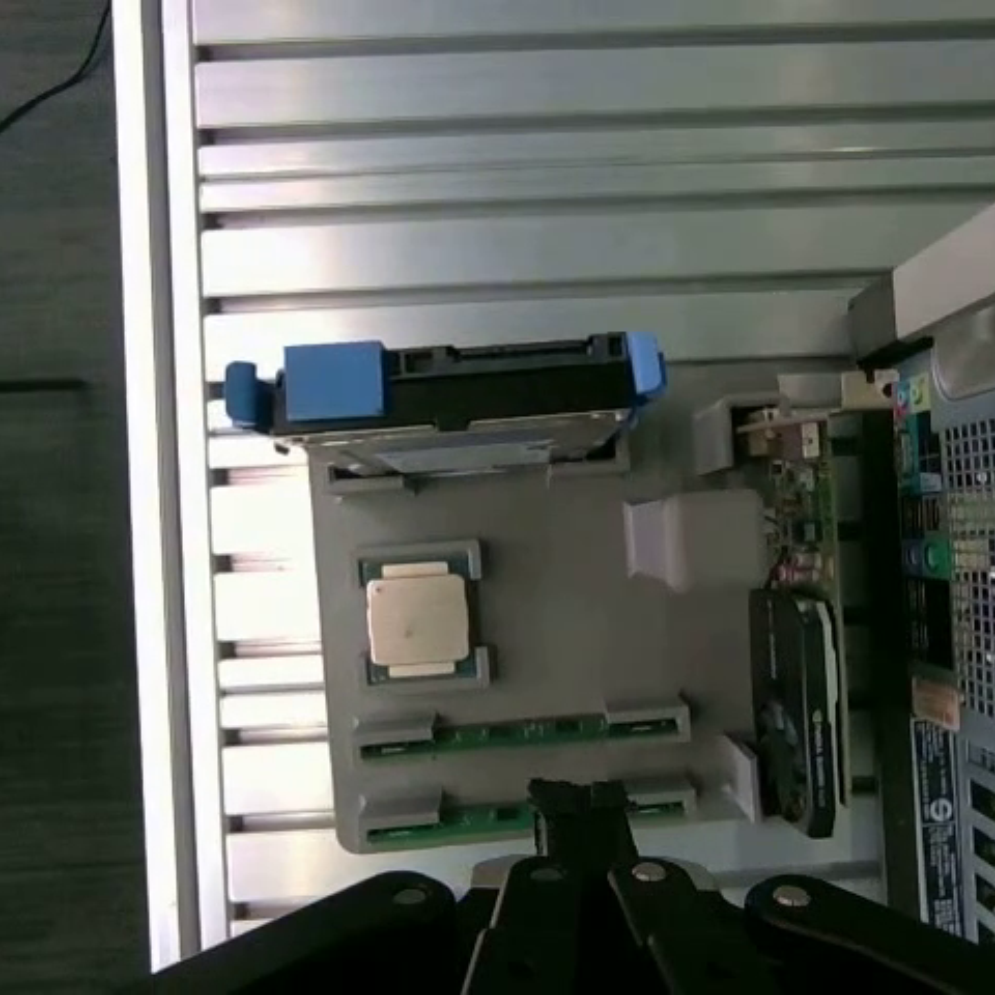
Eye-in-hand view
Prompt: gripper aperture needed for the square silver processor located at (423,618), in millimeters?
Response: 44mm

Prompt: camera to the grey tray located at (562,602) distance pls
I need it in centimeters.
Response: 36.9cm

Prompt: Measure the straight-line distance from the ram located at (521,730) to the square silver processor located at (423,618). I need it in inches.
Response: 2.5in

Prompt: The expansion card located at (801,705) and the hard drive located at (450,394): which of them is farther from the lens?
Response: the expansion card

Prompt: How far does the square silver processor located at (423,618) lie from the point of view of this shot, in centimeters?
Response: 35.4cm

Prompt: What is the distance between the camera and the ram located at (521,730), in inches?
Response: 14.0in

